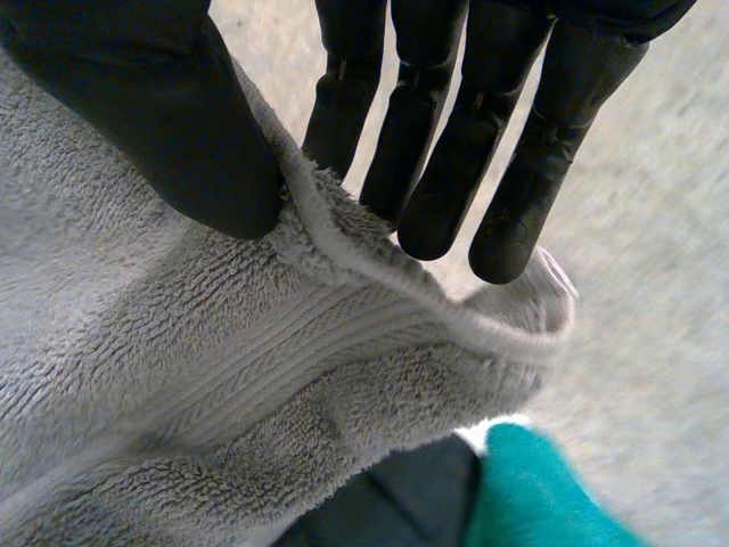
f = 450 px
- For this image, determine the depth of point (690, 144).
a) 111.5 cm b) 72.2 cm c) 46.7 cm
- c)
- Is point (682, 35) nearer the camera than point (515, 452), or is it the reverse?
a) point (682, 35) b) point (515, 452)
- b)
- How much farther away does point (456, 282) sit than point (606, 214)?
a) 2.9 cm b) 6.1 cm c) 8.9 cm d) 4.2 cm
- c)
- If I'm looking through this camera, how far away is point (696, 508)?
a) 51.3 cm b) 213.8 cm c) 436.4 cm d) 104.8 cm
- a)
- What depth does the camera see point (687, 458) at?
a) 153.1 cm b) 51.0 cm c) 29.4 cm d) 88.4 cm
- b)
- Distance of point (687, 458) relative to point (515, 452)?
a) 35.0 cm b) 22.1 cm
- a)
